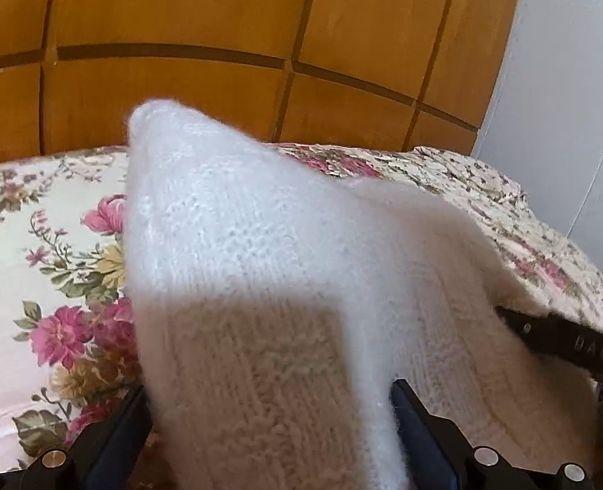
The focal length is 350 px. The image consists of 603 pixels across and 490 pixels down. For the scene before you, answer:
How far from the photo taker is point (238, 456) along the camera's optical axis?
0.255ft

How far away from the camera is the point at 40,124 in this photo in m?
0.34

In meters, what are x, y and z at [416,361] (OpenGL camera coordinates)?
(0.044, -0.042, -0.120)

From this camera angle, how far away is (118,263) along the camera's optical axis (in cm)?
19.1

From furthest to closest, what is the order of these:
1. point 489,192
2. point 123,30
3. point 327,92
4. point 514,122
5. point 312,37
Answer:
point 514,122, point 489,192, point 327,92, point 312,37, point 123,30

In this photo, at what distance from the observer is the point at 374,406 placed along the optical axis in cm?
9.7

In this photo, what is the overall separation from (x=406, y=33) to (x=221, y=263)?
0.73 metres

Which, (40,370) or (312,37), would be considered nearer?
(40,370)

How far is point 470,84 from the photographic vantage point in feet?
2.74

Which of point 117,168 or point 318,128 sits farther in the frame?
point 318,128

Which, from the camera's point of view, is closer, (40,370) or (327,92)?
(40,370)

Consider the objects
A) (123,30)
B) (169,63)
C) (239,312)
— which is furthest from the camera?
(169,63)

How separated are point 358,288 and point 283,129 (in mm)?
512

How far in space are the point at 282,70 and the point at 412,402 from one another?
21.51 inches

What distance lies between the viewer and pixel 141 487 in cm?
8.9

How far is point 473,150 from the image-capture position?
1028mm

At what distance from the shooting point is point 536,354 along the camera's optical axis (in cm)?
16.1

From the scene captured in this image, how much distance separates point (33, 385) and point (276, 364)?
0.359 feet

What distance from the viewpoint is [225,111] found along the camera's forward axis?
50.2cm

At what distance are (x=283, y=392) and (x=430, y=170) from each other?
2.215ft

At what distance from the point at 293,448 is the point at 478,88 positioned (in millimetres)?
1097

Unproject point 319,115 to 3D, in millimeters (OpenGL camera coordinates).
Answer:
(38, 244, -614)

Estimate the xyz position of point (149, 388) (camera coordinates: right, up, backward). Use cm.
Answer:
(-4.8, -4.4, -9.4)
